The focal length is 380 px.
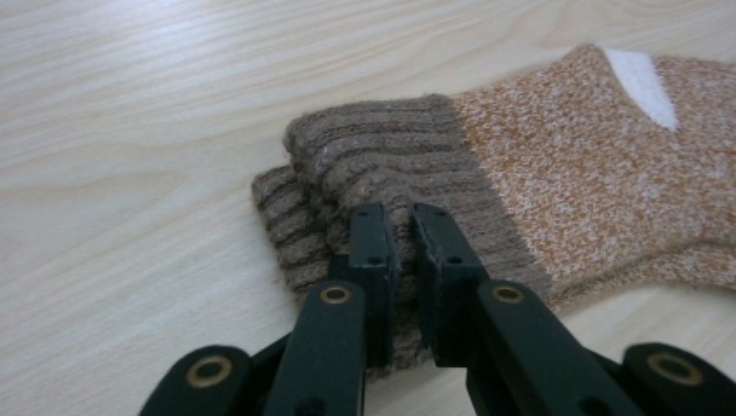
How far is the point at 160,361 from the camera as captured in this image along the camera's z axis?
120 millimetres

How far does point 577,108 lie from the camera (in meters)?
0.188

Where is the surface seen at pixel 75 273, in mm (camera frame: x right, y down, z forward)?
(-99, 22, 127)

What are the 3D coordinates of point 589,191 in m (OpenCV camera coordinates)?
(0.100, -0.008, 0.170)

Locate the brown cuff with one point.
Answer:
[382, 165]

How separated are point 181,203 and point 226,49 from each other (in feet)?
0.262

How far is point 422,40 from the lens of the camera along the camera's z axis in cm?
19.6

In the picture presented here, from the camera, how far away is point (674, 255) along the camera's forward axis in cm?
16.6

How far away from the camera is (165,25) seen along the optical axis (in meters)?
0.175

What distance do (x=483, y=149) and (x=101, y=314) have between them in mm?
159

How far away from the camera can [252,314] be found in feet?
0.425

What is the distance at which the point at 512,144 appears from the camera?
17.2cm

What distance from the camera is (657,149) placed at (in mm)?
188

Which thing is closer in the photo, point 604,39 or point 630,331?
point 630,331

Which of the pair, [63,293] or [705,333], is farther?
[705,333]

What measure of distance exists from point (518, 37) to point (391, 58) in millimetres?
77

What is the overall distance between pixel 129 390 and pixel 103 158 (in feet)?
0.283

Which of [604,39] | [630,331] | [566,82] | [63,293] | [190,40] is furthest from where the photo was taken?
[604,39]
